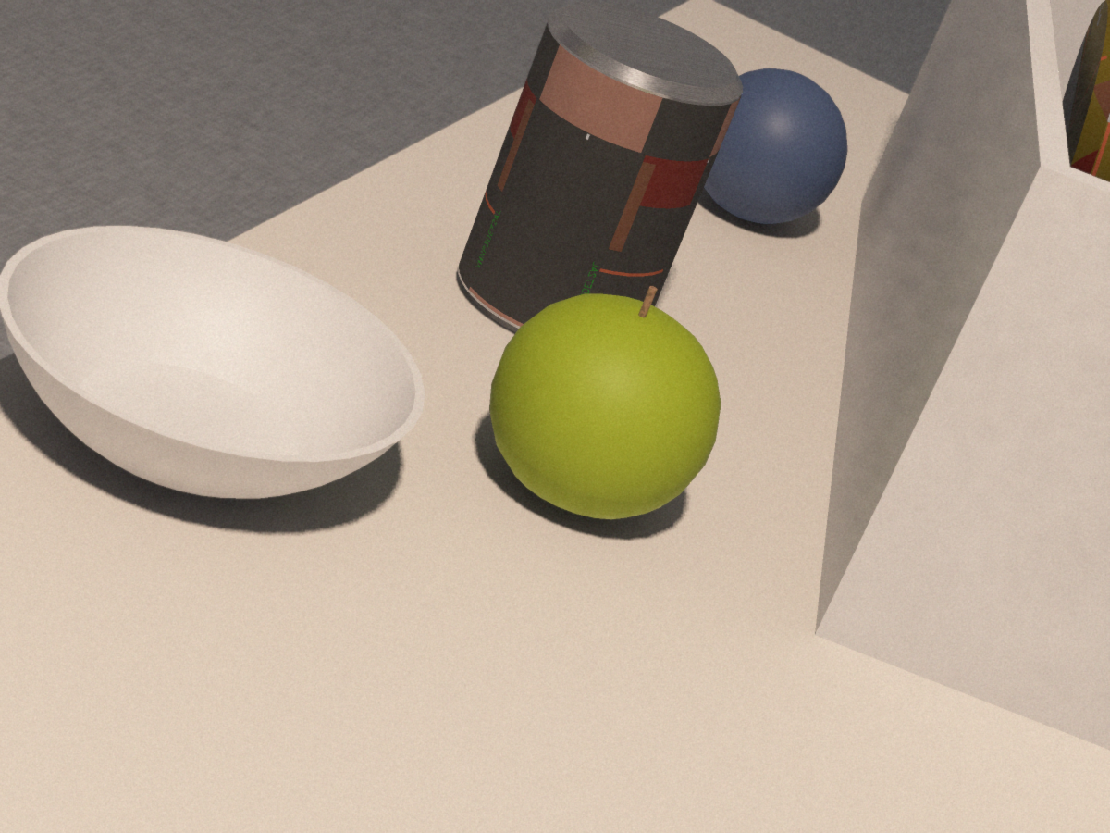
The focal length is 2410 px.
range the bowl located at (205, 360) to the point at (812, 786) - 23.6 centimeters
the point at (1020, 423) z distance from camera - 72.5 centimeters
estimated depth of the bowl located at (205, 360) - 77.0 centimeters
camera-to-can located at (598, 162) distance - 84.2 centimeters
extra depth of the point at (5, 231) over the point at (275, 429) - 140.4 centimeters
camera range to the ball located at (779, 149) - 101.1 centimeters
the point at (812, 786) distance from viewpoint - 69.3 centimeters
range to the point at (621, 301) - 76.7 centimeters
